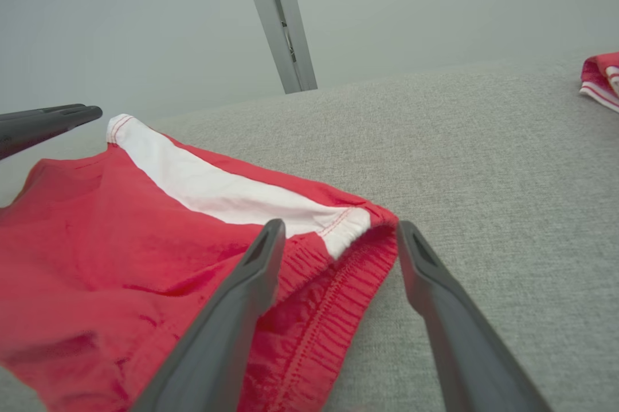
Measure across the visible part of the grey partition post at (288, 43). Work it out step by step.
Real size ≈ 7.6 cm
Opposite edges: (269, 48), (305, 39)
Size in the image = √((305 − 269)² + (48 − 39)²) = 37 px
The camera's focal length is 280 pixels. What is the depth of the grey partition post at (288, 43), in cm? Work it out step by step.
Depth = focal length × real size ÷ size in the image = 280 × 7.6 ÷ 37 = 57.5 cm
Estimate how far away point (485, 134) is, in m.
0.197
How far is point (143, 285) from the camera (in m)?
0.150
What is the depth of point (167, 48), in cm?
58.8
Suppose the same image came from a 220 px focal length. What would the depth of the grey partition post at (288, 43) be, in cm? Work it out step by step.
Depth = focal length × real size ÷ size in the image = 220 × 7.6 ÷ 37 = 45.2 cm
